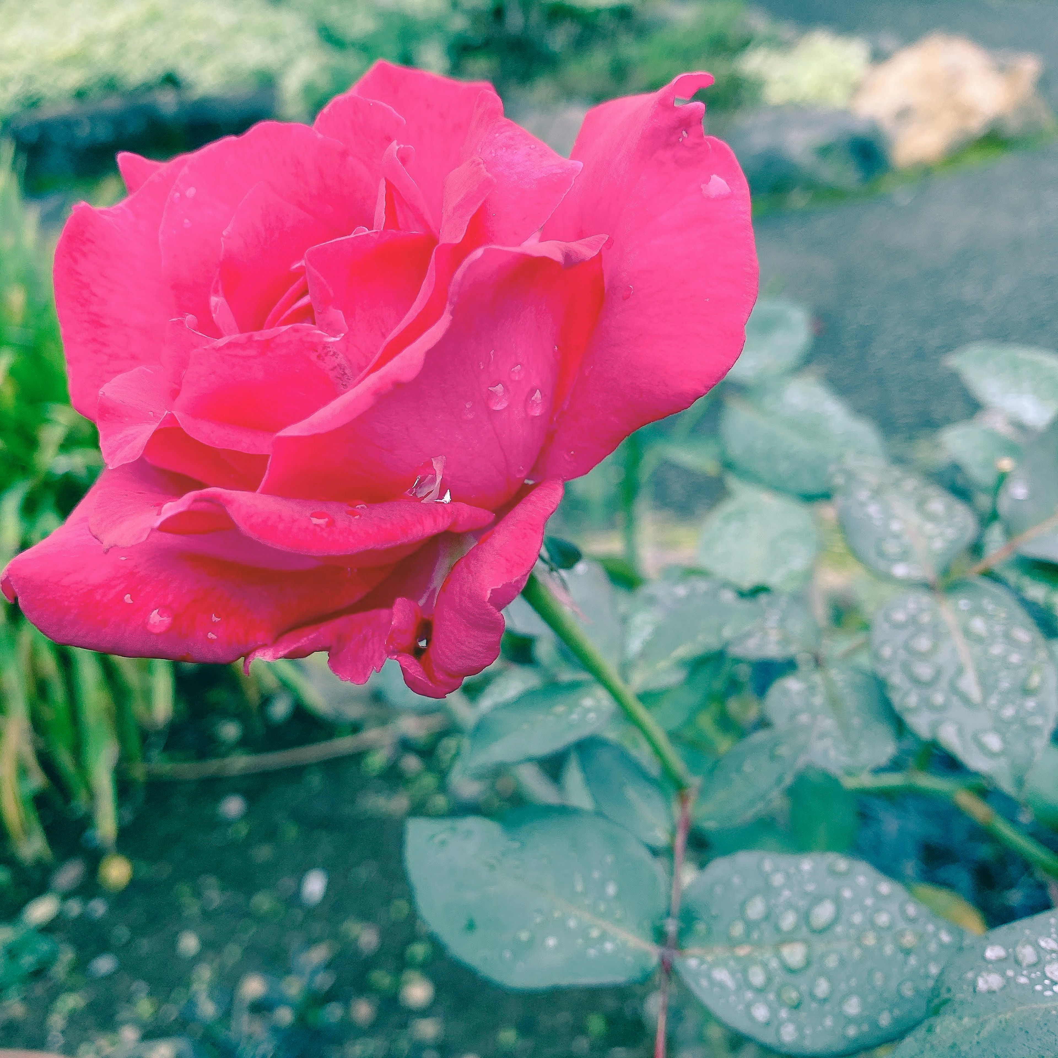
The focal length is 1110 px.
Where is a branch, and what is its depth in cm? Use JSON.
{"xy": [606, 677], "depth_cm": 15.8}
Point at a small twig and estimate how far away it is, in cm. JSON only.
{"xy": [299, 751], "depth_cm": 39.2}
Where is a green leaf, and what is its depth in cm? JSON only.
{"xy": [537, 895], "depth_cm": 16.9}
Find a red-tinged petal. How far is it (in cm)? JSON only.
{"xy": [654, 268], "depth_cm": 13.4}
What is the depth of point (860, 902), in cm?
16.3
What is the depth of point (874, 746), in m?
0.184
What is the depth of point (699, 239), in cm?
13.3
